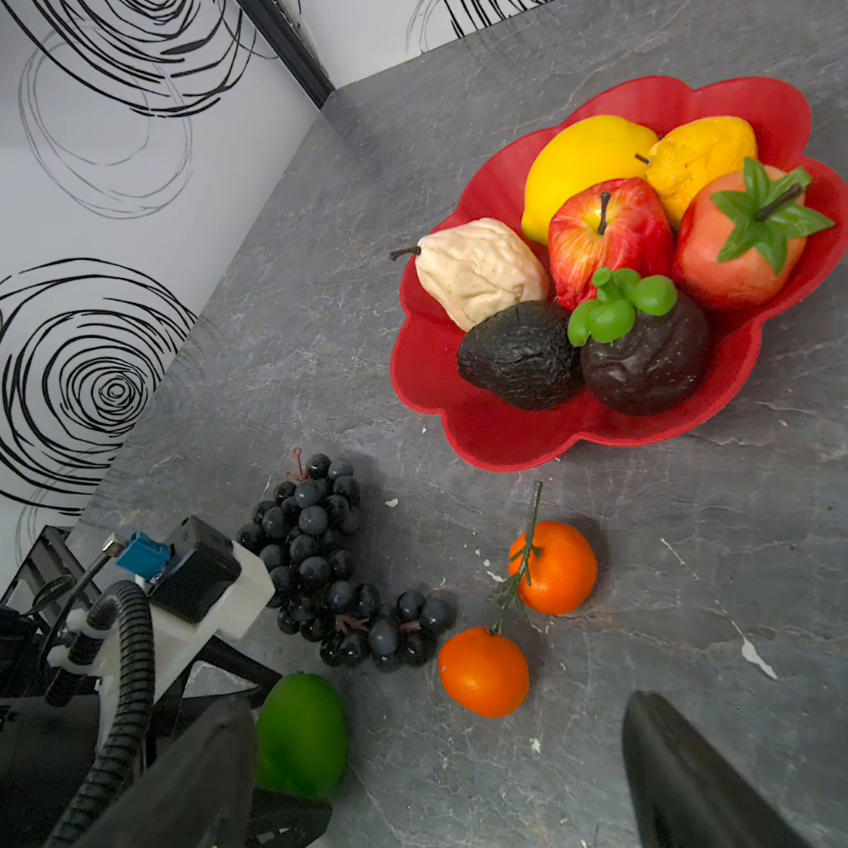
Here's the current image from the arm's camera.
The arm's lateral step to align the jaws with the brown green-capped fruit at 631,293 is 3.6 in right.
The TCP, moving up or down in the tool frame to center on the lemon at 596,152, needs to go 3.5 in up.
To center the green fruit at 298,725 on the tool axis, the gripper moves 2.8 in left and 6.4 in down.
Looking down the gripper's axis, the fingertips are behind the black avocado at 515,353 by 8.0 in.
Ignoring sideways offset, the fruit bowl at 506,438 is ahead of the fingertips along the gripper's axis by 7.5 in.
